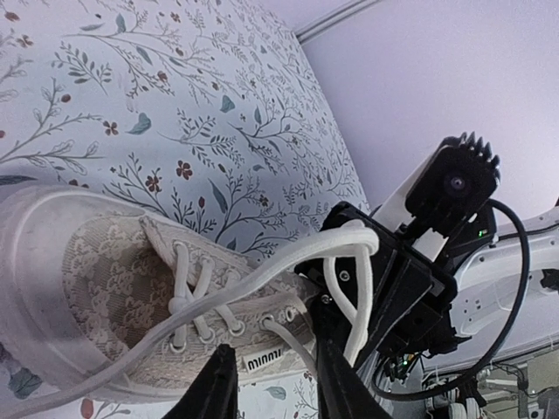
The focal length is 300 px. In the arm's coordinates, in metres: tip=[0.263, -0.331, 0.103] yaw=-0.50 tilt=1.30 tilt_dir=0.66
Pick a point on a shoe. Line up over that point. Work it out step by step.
Shoe: pixel (106, 278)
Spot straight below the gripper: (187, 359)
Offset right in the image ≈ -0.041 m
Offset up in the image ≈ 0.027 m
Image right, in the arm's axes = (cos(yaw), sin(yaw)) = (cos(-0.50), sin(-0.50)) = (0.878, -0.479)
Image up, in the arm's axes = (-sin(yaw), cos(yaw)) = (0.479, 0.878)
Move = offset right * image right + offset up * image up = -0.041 * (0.878, -0.479) + 0.027 * (0.479, 0.878) = (-0.023, 0.043) m
New position = tip + move = (0.263, -0.331) + (-0.023, 0.043) = (0.240, -0.288) m
Distance to move = sqrt((-0.023)^2 + 0.043^2) = 0.049 m
Lined up to begin with (within 0.02 m)? 0.049 >= 0.02, so no
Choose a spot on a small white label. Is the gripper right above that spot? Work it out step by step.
Small white label: pixel (255, 361)
Spot straight below the gripper: (187, 359)
Offset right in the image ≈ 0.038 m
Offset up in the image ≈ 0.004 m
Image right, in the arm's axes = (cos(yaw), sin(yaw)) = (cos(-0.50), sin(-0.50)) = (0.878, -0.479)
Image up, in the arm's axes = (-sin(yaw), cos(yaw)) = (0.479, 0.878)
Move = offset right * image right + offset up * image up = 0.038 * (0.878, -0.479) + 0.004 * (0.479, 0.878) = (0.035, -0.015) m
New position = tip + move = (0.263, -0.331) + (0.035, -0.015) = (0.298, -0.346) m
Distance to move = sqrt(0.035^2 + (-0.015)^2) = 0.038 m
Lined up (within 0.02 m)? 0.038 >= 0.02, so no
